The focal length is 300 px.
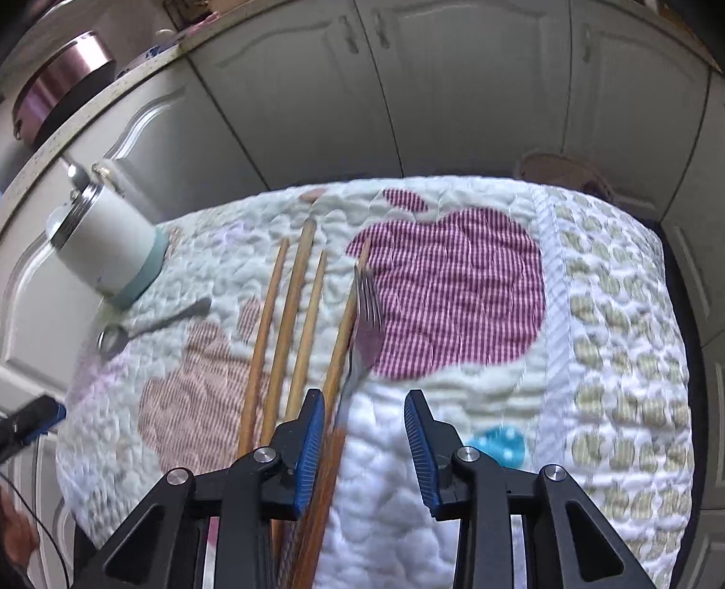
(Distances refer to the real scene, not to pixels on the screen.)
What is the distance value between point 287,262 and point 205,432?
5.16 inches

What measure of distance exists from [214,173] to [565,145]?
3.103 feet

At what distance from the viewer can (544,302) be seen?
0.144m

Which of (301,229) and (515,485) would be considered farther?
(301,229)

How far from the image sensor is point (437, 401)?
13.3 centimetres

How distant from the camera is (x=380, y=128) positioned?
695mm

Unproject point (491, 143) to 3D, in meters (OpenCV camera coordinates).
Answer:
(0.336, -0.405, 0.653)

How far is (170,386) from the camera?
0.179m

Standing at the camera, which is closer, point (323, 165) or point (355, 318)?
point (355, 318)

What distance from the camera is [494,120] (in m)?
0.591

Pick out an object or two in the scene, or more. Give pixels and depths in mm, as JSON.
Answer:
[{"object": "fork", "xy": [364, 329], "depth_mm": 164}]

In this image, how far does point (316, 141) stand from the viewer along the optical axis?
2.506 feet

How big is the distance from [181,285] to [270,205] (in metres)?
0.109

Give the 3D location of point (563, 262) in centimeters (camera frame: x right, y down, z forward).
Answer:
(12.5, -2.3, 15.3)

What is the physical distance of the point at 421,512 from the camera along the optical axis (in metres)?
0.105

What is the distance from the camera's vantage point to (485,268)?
164mm

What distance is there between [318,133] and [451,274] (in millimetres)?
740

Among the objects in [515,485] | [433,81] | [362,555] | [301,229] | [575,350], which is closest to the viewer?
[515,485]
